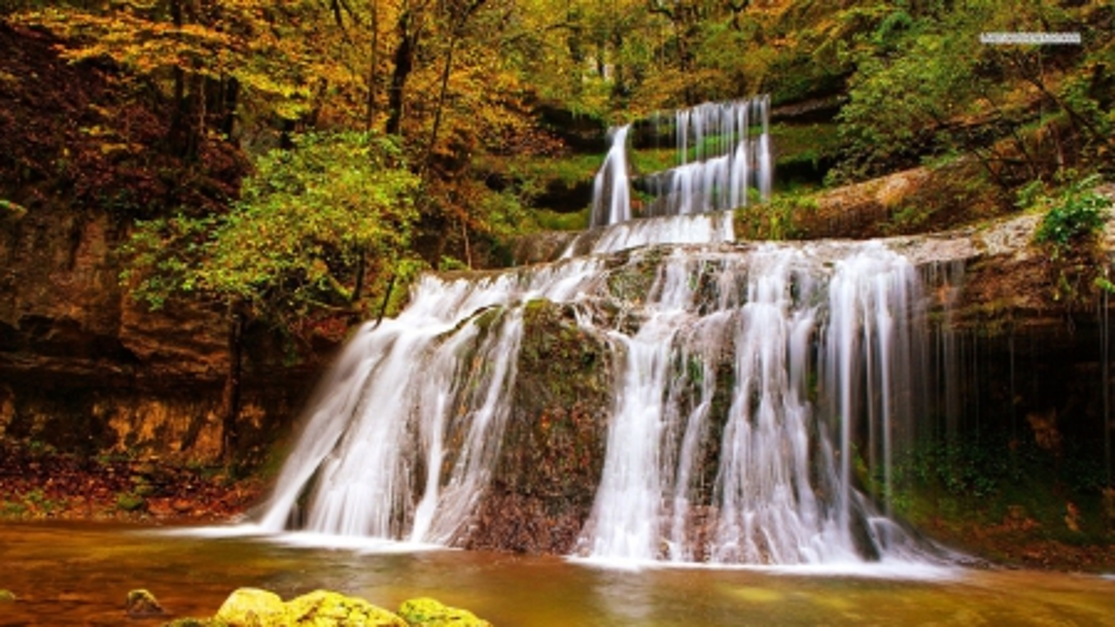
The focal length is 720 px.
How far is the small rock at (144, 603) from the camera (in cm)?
407.8
